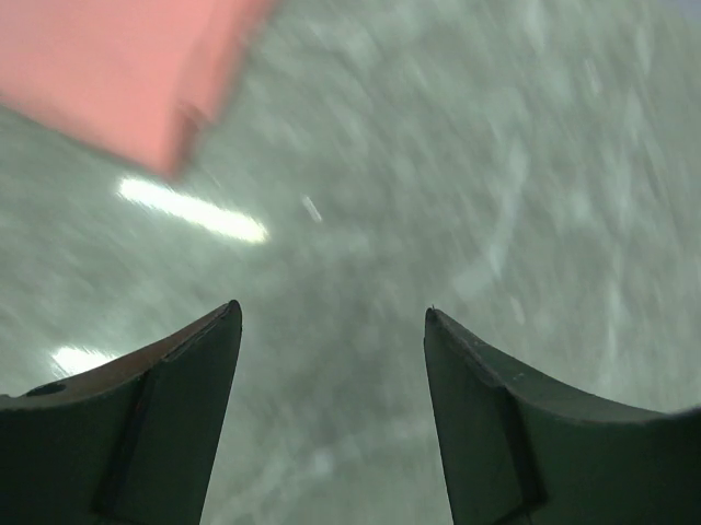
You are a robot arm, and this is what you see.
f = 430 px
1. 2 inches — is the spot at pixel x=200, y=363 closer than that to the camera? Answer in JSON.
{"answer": false}
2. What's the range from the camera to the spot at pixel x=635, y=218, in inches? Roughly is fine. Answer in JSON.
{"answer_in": 14}
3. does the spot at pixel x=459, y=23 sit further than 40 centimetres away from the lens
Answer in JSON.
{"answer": false}
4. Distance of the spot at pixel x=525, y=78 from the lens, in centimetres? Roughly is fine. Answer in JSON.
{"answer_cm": 33}
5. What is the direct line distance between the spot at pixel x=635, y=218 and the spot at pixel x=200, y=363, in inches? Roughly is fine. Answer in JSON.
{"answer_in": 15}
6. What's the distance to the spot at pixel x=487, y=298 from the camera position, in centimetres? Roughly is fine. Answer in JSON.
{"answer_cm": 33}
